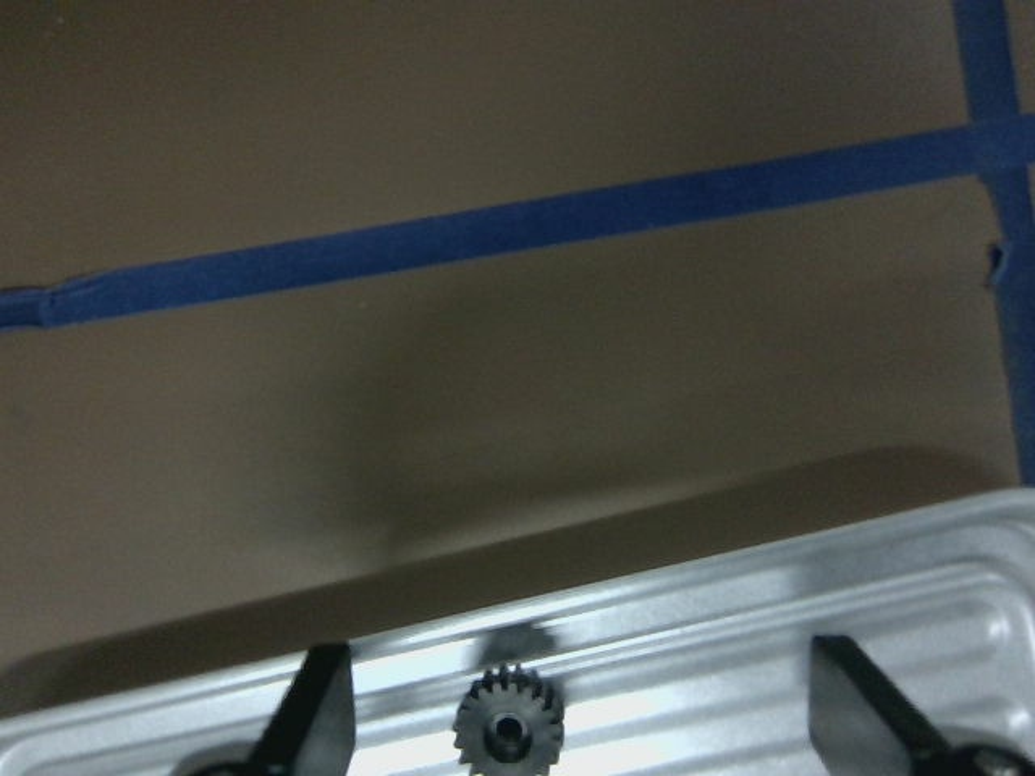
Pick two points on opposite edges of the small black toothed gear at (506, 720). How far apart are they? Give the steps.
Actual size ≈ 2.1 cm
Opposite edges: (456, 720), (561, 720)
Size in the image = 561 − 456 = 105 px
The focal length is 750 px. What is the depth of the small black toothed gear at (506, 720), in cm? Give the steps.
Distance = focal length × actual size / size in the image = 750 × 2.1 / 105 = 15.0 cm
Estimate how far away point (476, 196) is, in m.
0.157
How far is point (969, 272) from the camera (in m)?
0.151
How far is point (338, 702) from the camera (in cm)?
13.5
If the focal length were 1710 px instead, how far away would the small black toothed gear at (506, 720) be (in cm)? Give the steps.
Distance = focal length × actual size / size in the image = 1710 × 2.1 / 105 = 34.2 cm
